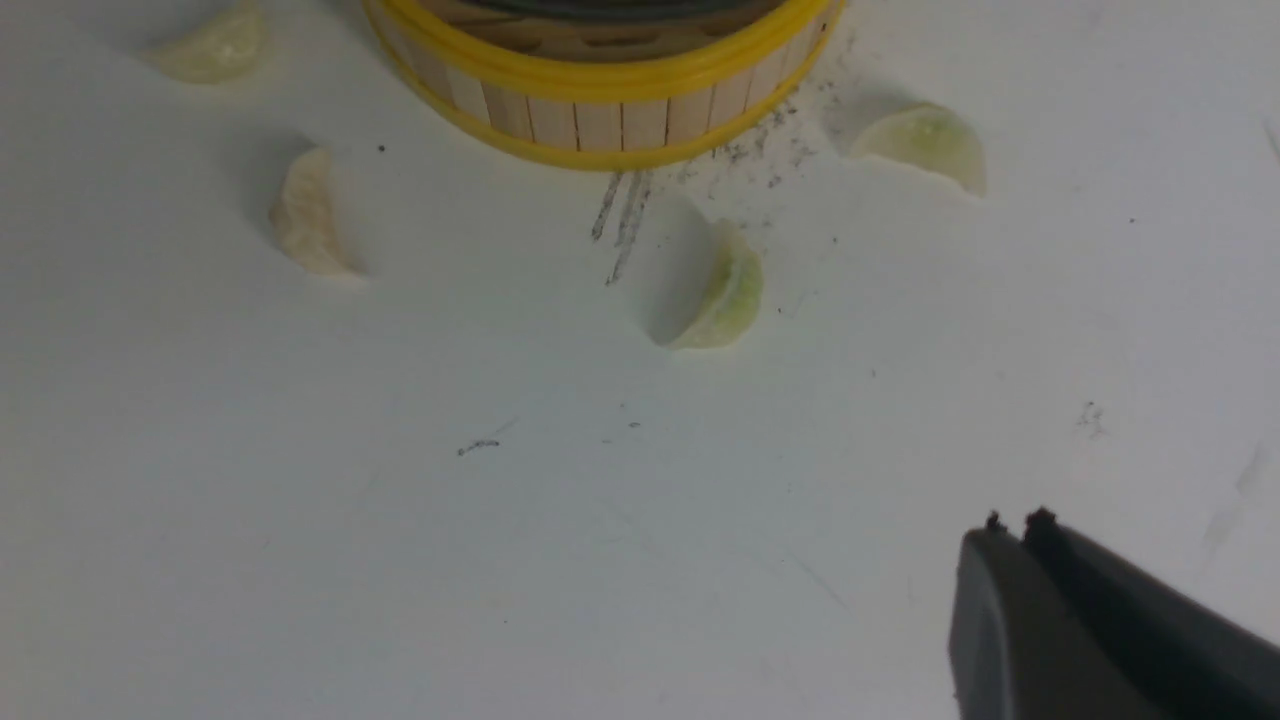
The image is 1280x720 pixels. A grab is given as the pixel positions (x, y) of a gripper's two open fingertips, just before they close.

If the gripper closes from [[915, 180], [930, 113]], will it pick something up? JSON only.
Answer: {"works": true}

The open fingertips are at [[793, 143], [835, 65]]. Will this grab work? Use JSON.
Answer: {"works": false, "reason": "misses"}

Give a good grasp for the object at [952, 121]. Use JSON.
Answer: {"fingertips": [[874, 202], [927, 86]]}

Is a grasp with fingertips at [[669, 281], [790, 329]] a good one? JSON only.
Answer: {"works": true}

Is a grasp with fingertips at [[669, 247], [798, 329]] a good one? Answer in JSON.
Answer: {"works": true}

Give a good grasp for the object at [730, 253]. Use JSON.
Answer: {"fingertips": [[683, 273], [784, 315]]}

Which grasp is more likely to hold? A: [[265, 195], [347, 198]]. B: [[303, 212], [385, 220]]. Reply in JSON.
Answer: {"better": "A", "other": "finger_hits_object"}

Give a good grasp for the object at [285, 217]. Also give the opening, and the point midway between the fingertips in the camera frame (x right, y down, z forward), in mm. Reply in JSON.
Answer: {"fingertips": [[224, 216], [378, 211]], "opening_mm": 64, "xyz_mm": [-151, -69, 384]}

